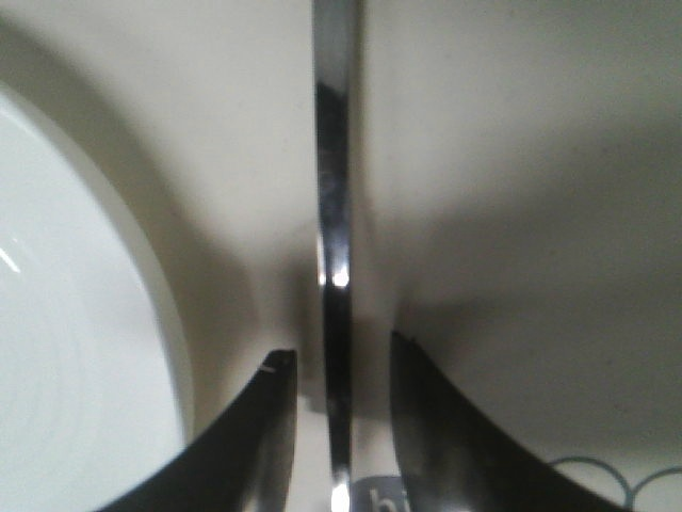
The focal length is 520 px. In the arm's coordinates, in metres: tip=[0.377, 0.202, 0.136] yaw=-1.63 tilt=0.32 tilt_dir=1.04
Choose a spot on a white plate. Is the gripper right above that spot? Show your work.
White plate: pixel (91, 411)
Spot straight below the gripper: (366, 360)
Gap right in the image ≈ -0.077 m
Gap up in the image ≈ -0.019 m
Image right, in the arm's axes = (cos(yaw), sin(yaw)) = (cos(-1.63), sin(-1.63)) = (-0.059, -0.998)
Image up, in the arm's axes = (-sin(yaw), cos(yaw)) = (0.998, -0.059)
Move = gap right × image right + gap up × image up = -0.077 × (-0.059, -0.998) + (-0.019) × (0.998, -0.059) = (-0.014, 0.078) m
Target = tip + move = (0.377, 0.202) + (-0.014, 0.078) = (0.363, 0.280) m
Length of the move = √((-0.014)² + 0.078²) = 0.079 m
Lined up (within 0.02 m)? 0.079 ≥ 0.02, so no
